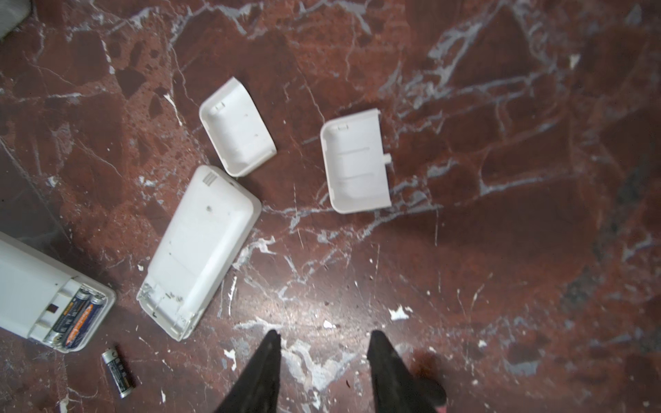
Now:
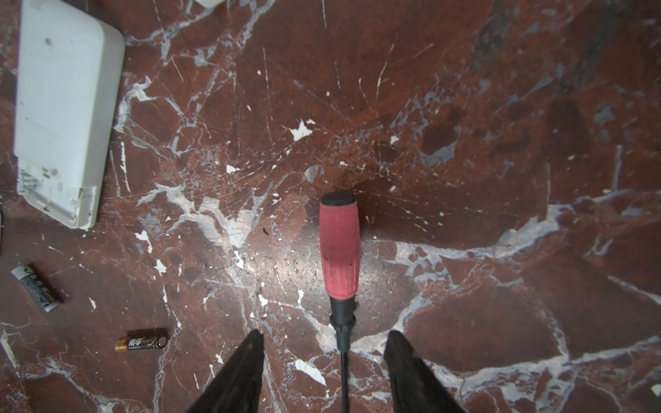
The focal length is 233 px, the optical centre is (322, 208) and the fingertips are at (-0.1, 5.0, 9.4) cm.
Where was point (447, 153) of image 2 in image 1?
[529, 368]
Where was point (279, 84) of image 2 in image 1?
[386, 274]
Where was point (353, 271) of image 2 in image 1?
out of view
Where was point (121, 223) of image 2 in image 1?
[214, 338]
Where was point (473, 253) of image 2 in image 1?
out of view
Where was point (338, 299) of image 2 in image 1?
out of view
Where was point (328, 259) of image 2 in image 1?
out of view
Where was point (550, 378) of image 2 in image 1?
out of view
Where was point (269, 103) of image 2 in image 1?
[374, 285]
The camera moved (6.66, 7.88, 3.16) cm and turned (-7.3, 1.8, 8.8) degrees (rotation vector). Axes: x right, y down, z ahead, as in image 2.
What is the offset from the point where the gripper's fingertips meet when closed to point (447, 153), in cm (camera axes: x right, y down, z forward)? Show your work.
Same point in image 1: (529, 368)
Lens distortion: small, but non-square pixels can throw off triangulation
Estimated depth: about 12.2 cm
Right of the camera: about 6.6 cm
Down from the camera: about -2.7 cm
From the fingertips = (right, down, depth) - fingertips = (6.6, -2.7, 12.2) - (-0.1, 5.0, 9.4) = (6.7, -7.7, 2.8) cm
Would closing now pinch that exact spot? no
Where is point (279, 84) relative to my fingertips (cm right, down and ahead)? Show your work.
Same point in image 1: (386, 274)
Lens distortion: small, but non-square pixels can throw off triangulation
Estimated depth: about 12.9 cm
Right of the camera: about -2.4 cm
Down from the camera: about -6.4 cm
From the fingertips = (right, down, depth) - fingertips = (-2.4, -6.4, 12.9) - (-0.1, 5.0, 9.4) = (-2.3, -11.4, 3.5) cm
Would closing now pinch that exact spot? no
